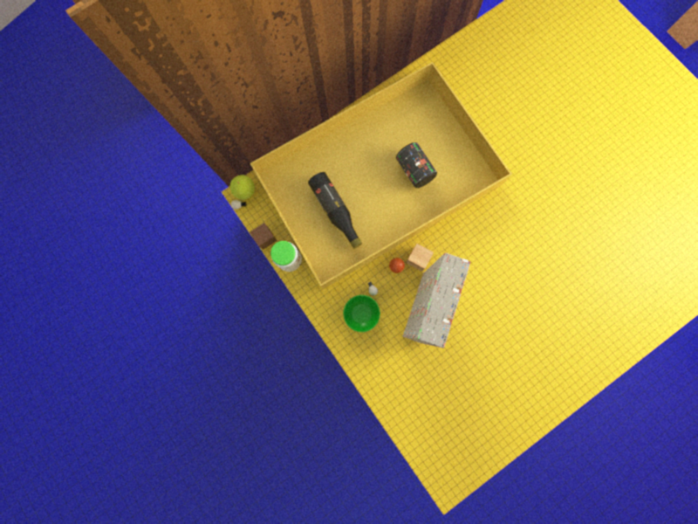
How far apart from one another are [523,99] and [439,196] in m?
0.402

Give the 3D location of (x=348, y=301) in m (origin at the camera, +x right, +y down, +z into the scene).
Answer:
(-0.001, 0.107, 1.053)

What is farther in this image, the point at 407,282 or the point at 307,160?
the point at 307,160

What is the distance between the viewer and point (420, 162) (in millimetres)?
1071

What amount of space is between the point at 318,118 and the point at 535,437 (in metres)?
1.407

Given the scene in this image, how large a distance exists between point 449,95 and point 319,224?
529mm

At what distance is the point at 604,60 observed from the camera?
46.79 inches

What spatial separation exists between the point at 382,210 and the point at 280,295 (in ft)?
3.006

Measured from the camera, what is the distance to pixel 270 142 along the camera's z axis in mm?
1615

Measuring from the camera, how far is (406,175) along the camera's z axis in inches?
45.01

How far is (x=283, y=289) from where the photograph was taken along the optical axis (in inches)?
74.05

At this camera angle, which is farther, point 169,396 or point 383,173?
point 169,396

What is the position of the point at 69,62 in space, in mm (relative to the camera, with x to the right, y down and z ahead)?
(-1536, -1095, 2141)

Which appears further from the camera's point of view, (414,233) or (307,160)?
(307,160)

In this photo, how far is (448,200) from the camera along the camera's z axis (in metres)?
1.126

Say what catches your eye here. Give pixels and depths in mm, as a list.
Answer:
- ball (396,265): 1058 mm
- block (420,257): 1052 mm
- bottle (334,206): 1072 mm

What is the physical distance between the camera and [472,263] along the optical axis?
1.095 meters

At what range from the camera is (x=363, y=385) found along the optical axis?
104.8 centimetres
